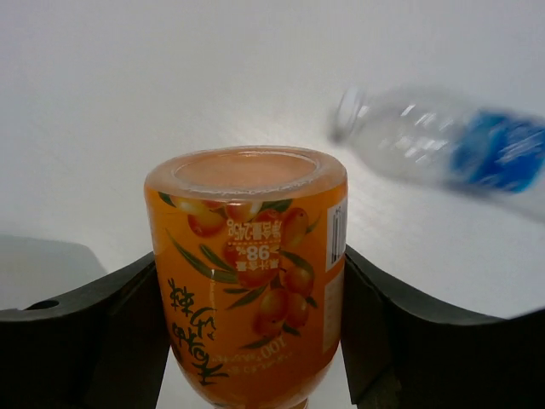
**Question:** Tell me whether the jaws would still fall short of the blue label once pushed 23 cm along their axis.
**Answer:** no

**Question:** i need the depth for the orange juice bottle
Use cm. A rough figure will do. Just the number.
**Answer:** 8

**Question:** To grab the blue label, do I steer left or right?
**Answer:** right

